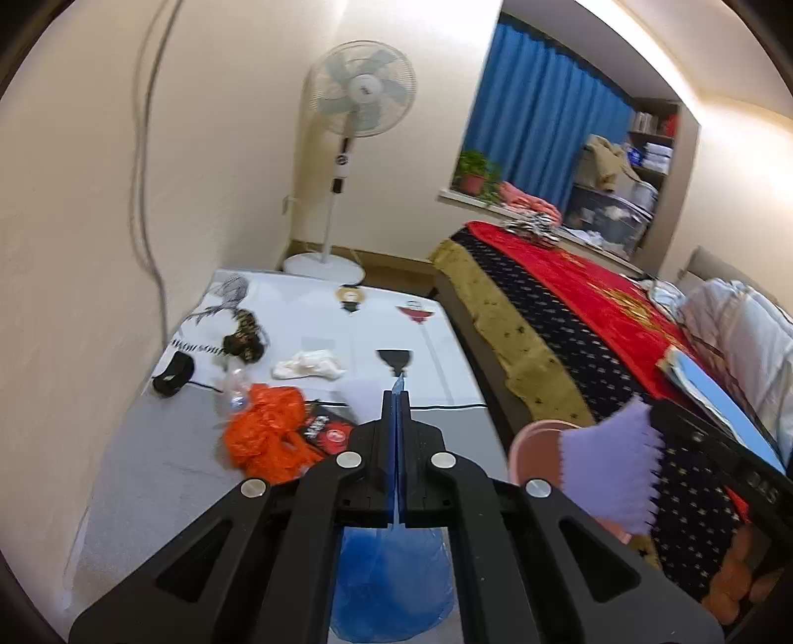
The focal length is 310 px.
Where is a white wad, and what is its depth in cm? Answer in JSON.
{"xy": [310, 366], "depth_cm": 39.0}
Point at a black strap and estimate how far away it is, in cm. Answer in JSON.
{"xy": [174, 373], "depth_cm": 29.6}
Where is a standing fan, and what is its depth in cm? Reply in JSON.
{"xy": [357, 99], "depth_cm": 93.0}
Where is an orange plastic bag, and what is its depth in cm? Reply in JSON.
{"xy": [262, 436], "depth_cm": 25.6}
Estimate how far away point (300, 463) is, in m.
0.26
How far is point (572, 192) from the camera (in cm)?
221.0
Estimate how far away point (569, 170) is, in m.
2.09
